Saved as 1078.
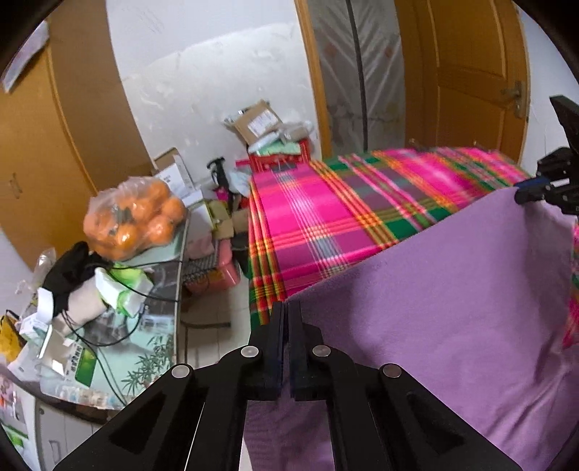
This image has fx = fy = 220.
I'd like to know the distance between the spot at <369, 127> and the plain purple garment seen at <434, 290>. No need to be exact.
Around 1.67 metres.

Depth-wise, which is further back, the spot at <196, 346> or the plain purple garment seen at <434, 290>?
The spot at <196, 346>.

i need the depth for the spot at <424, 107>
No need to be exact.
Around 1.11 metres.

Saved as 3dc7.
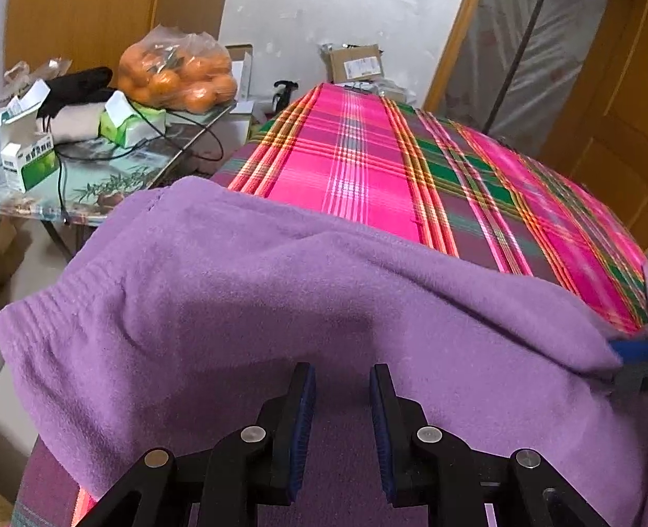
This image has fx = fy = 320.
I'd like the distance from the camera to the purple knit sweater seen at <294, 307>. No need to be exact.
Around 0.14 metres.

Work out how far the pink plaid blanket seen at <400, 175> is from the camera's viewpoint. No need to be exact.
Around 0.30 metres.

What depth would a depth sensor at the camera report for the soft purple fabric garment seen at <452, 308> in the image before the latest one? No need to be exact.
Around 0.14 metres.

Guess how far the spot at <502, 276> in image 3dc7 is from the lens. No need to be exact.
Around 0.18 metres.

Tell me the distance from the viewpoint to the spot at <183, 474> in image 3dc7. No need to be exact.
Around 0.06 metres.

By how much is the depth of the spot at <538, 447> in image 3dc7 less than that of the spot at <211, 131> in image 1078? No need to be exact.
0.90 metres.

